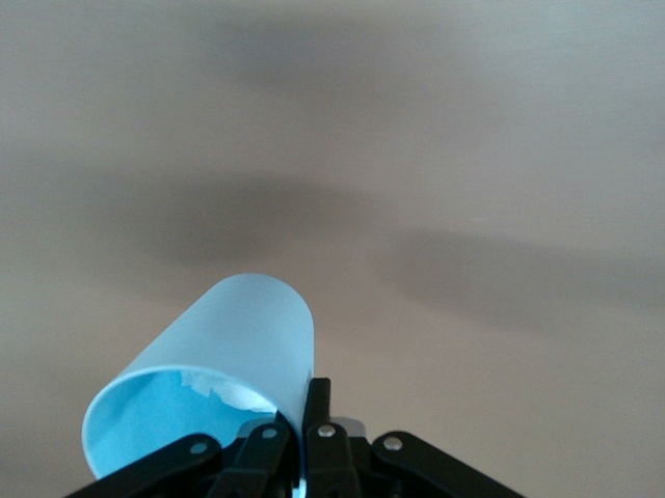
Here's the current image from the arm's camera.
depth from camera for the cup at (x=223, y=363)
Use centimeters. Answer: The depth is 12.7 cm.
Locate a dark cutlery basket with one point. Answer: I can't see the dark cutlery basket here.
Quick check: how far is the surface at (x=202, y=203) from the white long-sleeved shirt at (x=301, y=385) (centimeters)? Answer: This photo doesn't show any white long-sleeved shirt.
